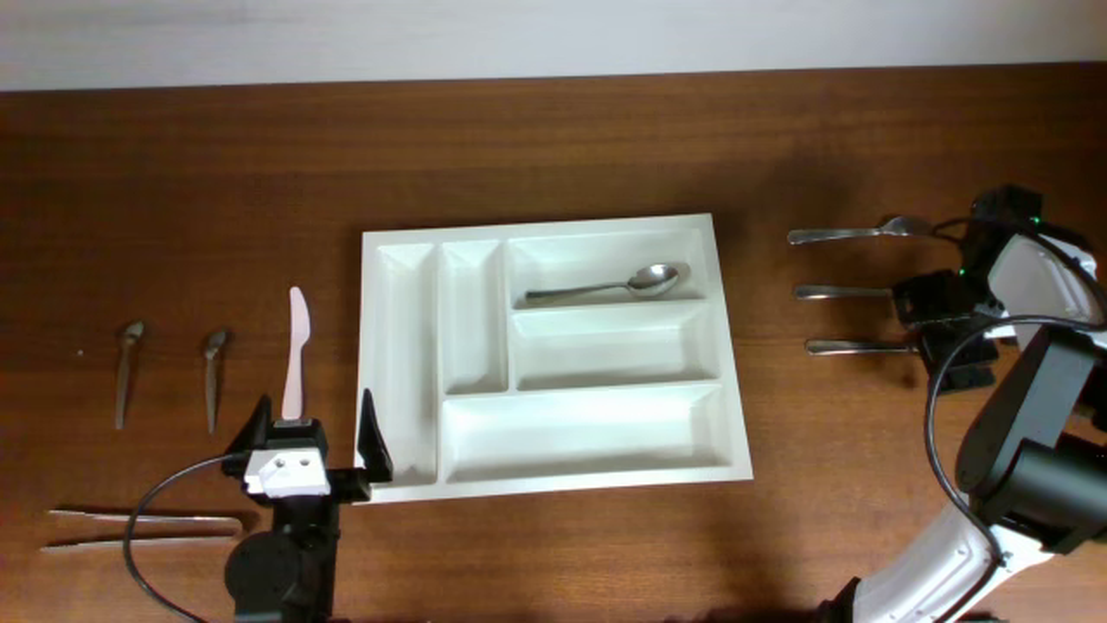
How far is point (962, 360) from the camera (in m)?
0.823
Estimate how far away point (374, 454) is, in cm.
71.3
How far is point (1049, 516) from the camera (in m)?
0.512
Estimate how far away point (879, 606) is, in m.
0.654
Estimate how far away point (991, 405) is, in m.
0.544
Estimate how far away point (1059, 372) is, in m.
0.497
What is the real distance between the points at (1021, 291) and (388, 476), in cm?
57.1
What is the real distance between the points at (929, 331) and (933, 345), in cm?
1.5
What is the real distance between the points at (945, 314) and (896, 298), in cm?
9.4
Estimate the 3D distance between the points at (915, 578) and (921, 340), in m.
0.315
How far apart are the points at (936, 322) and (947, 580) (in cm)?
31.4
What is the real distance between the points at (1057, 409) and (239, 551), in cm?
57.9
